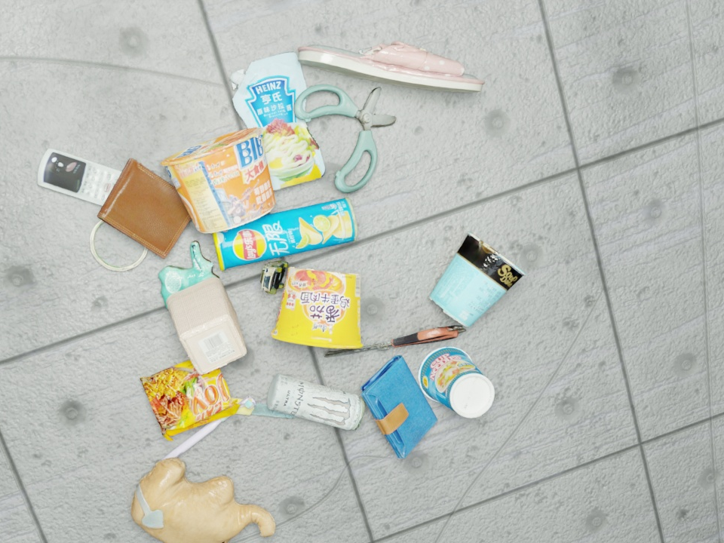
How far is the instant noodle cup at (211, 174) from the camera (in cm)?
98.0
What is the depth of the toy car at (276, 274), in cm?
103.5
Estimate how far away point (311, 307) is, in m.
0.979
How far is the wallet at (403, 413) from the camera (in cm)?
110.5
